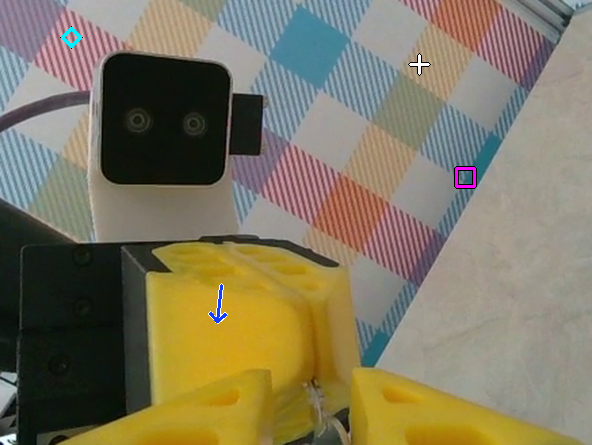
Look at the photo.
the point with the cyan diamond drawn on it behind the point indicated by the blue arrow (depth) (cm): 58.6
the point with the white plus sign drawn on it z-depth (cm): 77.7
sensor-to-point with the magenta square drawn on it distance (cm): 81.2
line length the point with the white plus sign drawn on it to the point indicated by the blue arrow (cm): 74.4
